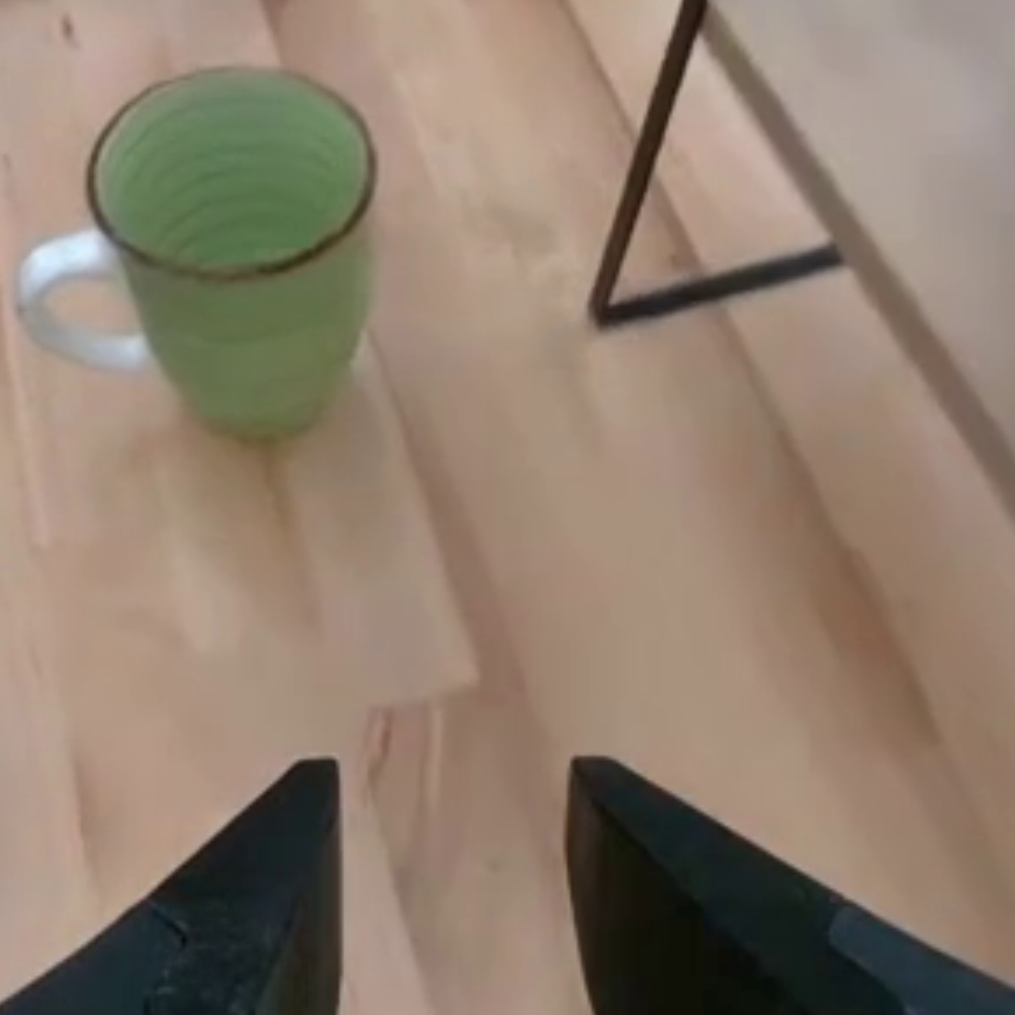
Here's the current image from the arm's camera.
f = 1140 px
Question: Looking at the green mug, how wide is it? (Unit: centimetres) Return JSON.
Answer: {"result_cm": 9.5}

